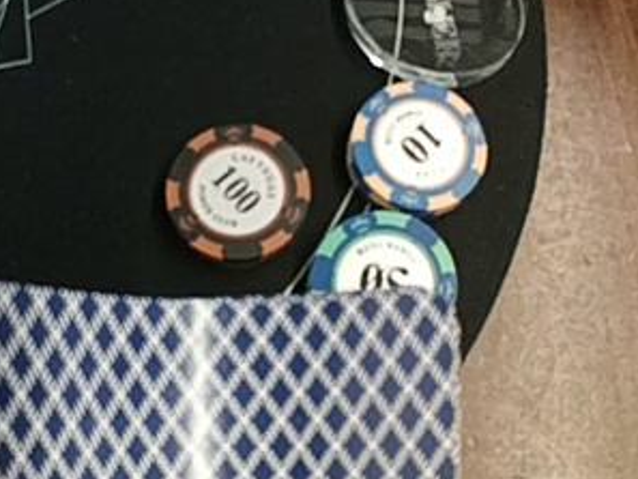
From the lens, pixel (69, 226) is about 20.1 cm away.
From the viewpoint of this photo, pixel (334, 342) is 7.1 cm away.
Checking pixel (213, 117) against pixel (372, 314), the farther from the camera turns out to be pixel (213, 117).
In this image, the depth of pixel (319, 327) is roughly 7.1 cm.
